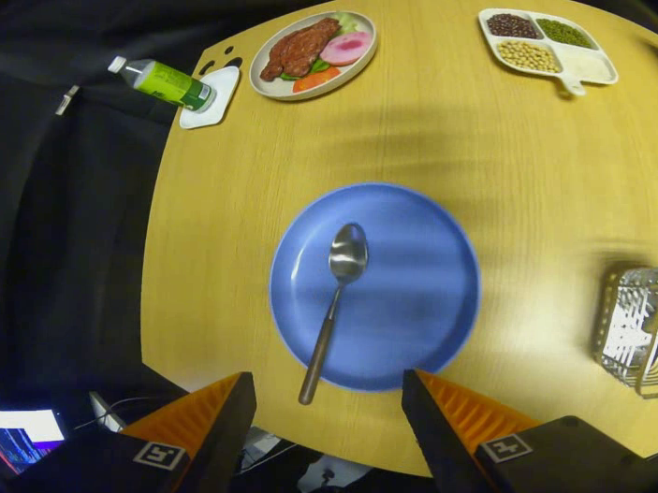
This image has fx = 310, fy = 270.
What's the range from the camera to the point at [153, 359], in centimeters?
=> Around 47.6 cm.
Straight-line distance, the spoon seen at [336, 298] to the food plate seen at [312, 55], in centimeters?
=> Around 36.7 cm.
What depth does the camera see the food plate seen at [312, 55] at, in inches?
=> Around 13.6 in.
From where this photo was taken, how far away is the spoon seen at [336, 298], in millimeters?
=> Around 301 mm.
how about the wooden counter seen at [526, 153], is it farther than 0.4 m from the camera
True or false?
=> False.
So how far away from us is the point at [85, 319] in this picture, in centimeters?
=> Around 63.0 cm.
